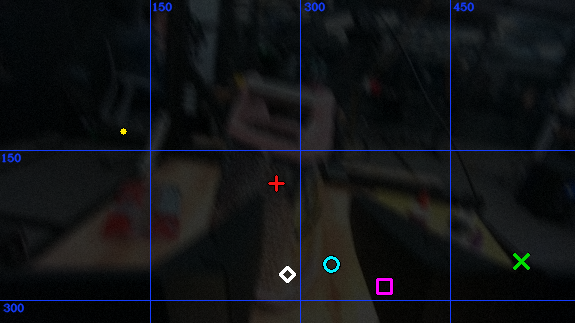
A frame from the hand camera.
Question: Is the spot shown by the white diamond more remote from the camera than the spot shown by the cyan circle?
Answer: No.

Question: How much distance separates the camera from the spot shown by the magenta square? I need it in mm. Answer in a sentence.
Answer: It's roughly 79 mm from the lens.

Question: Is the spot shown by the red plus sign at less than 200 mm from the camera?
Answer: No.

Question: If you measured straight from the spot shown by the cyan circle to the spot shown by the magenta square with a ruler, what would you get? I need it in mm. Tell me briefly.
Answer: ~394 mm

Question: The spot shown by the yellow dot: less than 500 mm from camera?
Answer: No.

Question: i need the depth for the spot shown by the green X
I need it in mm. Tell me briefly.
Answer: 517 mm, roughly.

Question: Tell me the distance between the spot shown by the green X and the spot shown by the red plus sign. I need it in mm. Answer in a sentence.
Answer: My estimate is 502 mm.

